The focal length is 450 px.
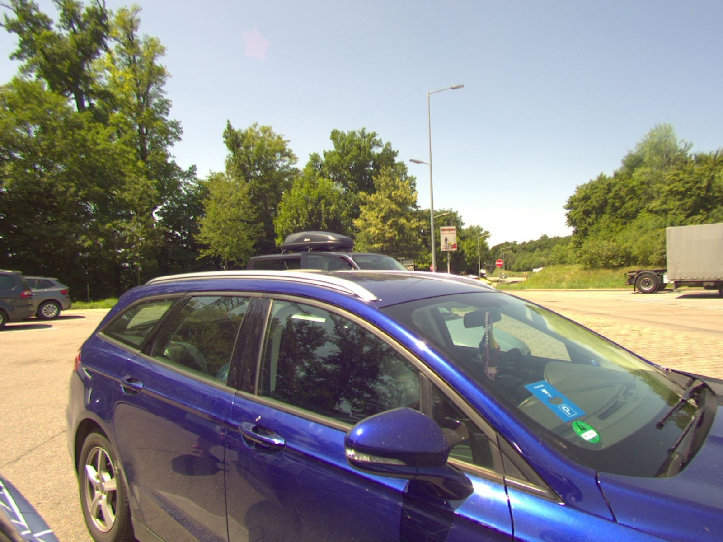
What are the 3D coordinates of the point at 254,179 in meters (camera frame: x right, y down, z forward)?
(-11.24, -9.39, 47.33)

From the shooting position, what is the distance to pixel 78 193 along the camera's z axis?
82.4 feet

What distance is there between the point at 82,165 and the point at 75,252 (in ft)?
22.4

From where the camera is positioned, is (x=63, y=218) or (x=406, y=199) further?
(x=63, y=218)

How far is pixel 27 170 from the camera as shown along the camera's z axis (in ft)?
90.0

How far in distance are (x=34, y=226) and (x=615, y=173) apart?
171 ft

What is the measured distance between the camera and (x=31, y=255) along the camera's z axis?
26099 millimetres

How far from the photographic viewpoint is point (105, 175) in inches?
1093

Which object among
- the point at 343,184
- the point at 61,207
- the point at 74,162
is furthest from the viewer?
the point at 343,184

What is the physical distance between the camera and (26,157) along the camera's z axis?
89.3 ft

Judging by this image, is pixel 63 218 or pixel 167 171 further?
pixel 167 171

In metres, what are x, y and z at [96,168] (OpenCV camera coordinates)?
(-15.28, -5.77, 26.13)

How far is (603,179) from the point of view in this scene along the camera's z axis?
48910mm

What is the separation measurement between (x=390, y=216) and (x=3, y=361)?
19.6m

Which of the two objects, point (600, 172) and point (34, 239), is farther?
point (600, 172)

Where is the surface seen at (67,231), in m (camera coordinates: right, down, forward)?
(-16.01, -2.11, 24.62)

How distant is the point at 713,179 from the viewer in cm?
3474

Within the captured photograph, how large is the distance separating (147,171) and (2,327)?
24.6m

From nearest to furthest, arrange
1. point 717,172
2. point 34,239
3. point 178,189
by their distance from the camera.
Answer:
point 34,239 < point 717,172 < point 178,189

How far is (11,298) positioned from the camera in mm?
13035

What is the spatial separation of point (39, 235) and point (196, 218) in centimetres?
1532

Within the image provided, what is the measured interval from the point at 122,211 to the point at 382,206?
1602 centimetres

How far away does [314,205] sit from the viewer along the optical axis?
35.1m
